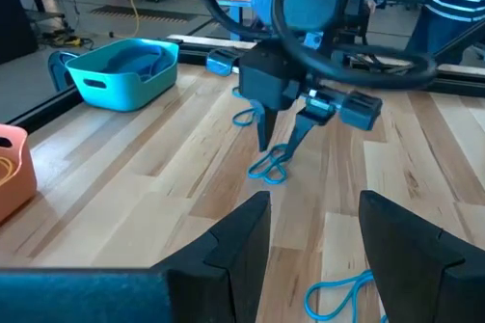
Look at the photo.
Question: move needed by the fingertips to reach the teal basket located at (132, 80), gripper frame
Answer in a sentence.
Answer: Using the gripper's own axes, the move from the fingertips to the teal basket located at (132, 80) is 218mm left, 5mm up and 317mm forward.

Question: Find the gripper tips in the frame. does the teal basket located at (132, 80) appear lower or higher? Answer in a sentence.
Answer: The teal basket located at (132, 80) is higher in the frame.

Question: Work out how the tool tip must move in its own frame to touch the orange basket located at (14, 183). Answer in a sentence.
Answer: In the end effector's own frame, reaching the orange basket located at (14, 183) takes a move of 244mm left, 59mm down and 140mm forward.

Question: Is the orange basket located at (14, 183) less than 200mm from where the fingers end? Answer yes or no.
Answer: no

